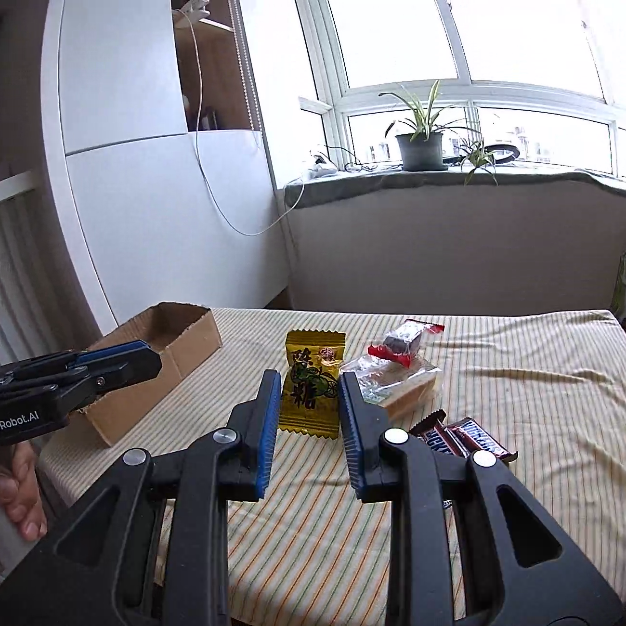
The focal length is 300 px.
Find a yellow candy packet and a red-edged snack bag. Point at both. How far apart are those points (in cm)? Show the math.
Yellow candy packet: pixel (316, 353), depth: about 13.0 cm
Red-edged snack bag: pixel (401, 344), depth: about 28.4 cm
Offset in the image plane: about 9.3 cm
Depth offset = 28.4 - 13.0 = 15.4 cm
Total distance = sqrt(offset in the image plane^2 + depth offset^2) = sqrt(9.3^2 + 15.4^2) = 18.0 cm
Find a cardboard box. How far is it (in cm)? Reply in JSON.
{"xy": [184, 335], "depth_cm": 39.0}
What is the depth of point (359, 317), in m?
0.47
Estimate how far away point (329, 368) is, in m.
0.12
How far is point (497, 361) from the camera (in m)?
0.31
